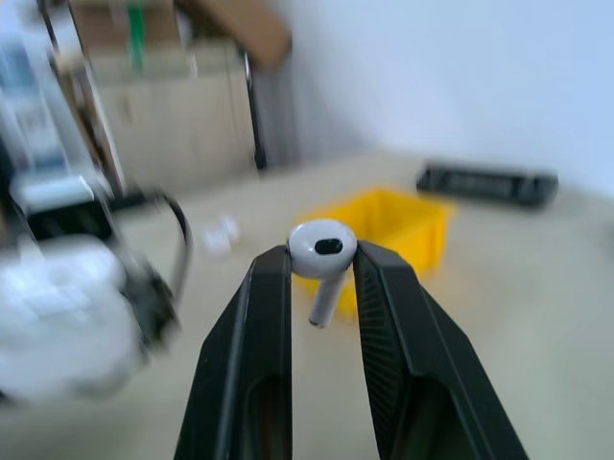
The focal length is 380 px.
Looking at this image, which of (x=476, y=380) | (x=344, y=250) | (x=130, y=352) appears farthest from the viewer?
(x=130, y=352)

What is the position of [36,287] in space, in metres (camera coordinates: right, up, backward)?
(-0.086, -0.019, -0.122)

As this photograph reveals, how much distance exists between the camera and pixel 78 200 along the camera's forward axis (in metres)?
0.21

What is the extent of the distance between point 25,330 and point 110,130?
40.05 inches

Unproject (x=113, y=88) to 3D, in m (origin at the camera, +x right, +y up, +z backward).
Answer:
(-0.480, 0.363, -0.965)

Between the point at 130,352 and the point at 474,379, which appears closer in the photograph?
the point at 474,379

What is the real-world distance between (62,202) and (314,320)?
170 mm

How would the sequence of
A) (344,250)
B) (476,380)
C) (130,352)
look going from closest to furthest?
(476,380), (344,250), (130,352)

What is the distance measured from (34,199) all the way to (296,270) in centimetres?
18.1

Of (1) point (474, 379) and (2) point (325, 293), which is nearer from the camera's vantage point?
(1) point (474, 379)

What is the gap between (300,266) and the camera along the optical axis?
0.323 feet

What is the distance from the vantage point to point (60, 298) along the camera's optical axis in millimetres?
124

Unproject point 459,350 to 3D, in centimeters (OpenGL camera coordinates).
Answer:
(2.6, -2.0, -6.2)

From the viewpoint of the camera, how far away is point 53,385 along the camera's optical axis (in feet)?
0.43

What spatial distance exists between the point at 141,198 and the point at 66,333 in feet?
0.41

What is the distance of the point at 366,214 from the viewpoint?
0.50 metres

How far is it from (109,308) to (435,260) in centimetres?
37.5

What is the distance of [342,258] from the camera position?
0.319 ft

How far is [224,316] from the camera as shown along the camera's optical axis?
0.07 meters

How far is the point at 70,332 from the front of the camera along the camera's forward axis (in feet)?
0.42

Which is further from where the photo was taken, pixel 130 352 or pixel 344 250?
pixel 130 352

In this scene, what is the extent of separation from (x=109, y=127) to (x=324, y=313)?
106.2 cm

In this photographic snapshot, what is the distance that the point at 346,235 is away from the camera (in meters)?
0.10
